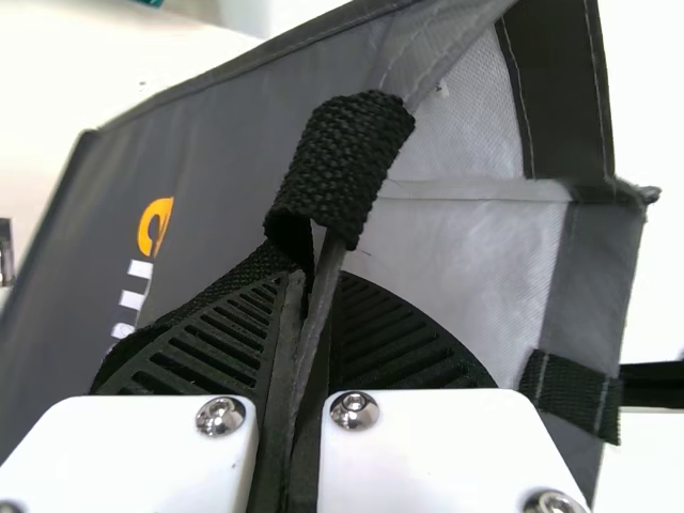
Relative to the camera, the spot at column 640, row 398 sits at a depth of 0.340 m.
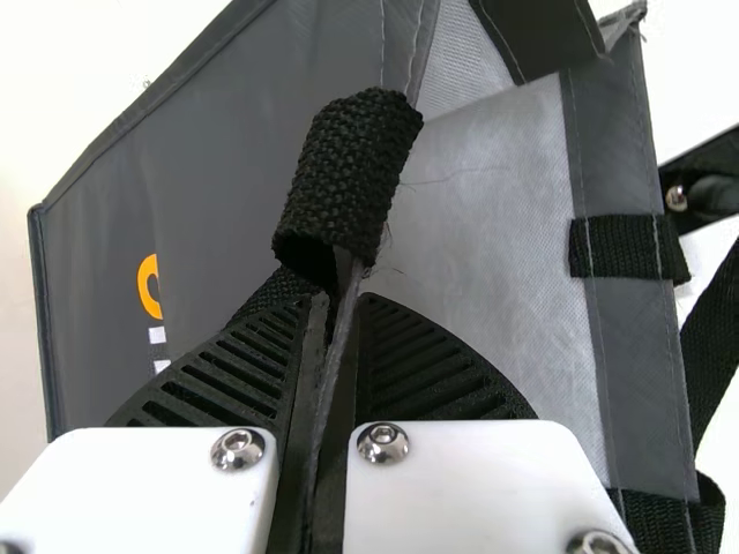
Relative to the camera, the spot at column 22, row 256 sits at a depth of 0.436 m.
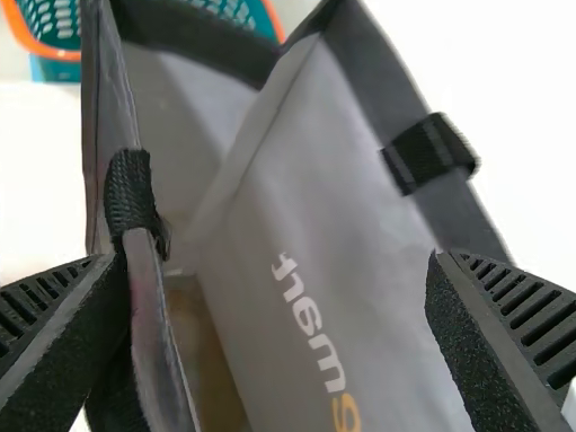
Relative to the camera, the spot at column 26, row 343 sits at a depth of 0.078 m.
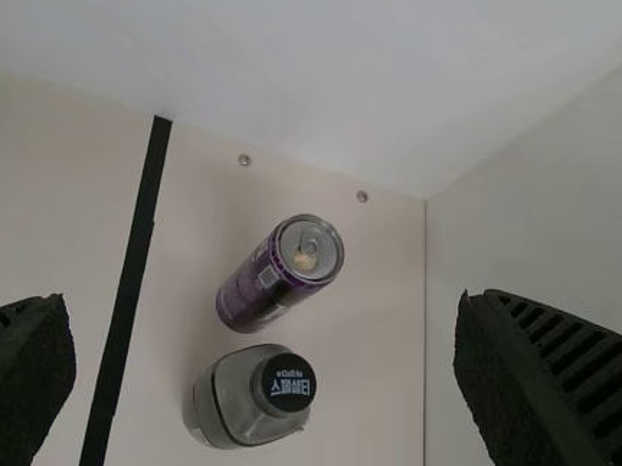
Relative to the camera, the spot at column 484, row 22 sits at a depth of 0.445 m.
